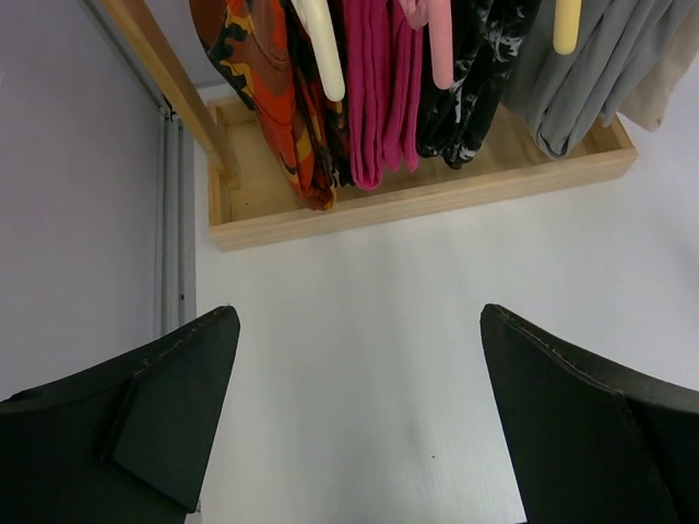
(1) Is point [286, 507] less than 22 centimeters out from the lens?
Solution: No
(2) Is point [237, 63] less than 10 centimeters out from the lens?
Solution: No
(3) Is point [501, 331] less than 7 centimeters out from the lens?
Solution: No
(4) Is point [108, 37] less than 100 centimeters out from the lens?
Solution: Yes
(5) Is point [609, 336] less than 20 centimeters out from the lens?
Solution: No
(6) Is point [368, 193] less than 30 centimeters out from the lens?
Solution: No
